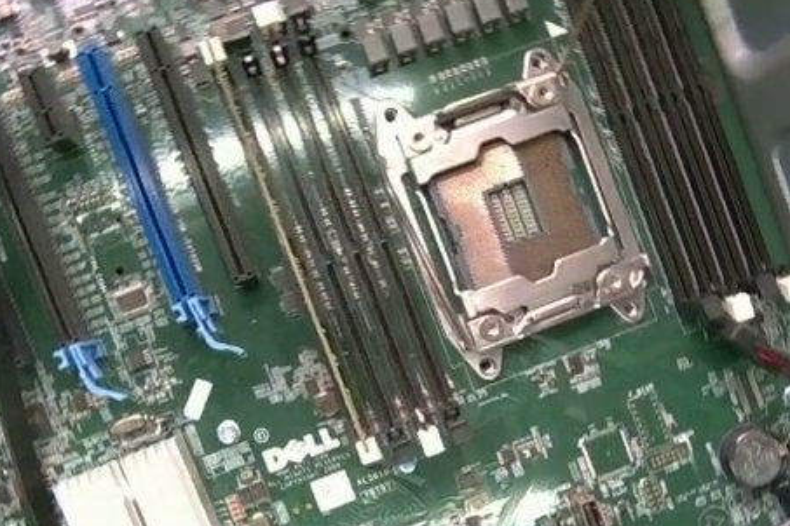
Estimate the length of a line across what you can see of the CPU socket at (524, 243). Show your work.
Physical size ≈ 8.4 cm
Opposite edges: (468, 100), (556, 324)
Size in the image = sqrt((556 - 468)^2 + (324 - 100)^2) = 241 px
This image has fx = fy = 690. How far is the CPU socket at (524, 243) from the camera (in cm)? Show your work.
Distance from the camera = focal length * physical size / size in the image = 690 * 8.4 / 241 = 24.0 cm
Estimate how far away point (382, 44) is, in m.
0.236
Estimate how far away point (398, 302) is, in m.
0.239
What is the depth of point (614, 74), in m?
0.245
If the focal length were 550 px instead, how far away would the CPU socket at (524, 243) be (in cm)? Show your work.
Distance from the camera = focal length * physical size / size in the image = 550 * 8.4 / 241 = 19.2 cm
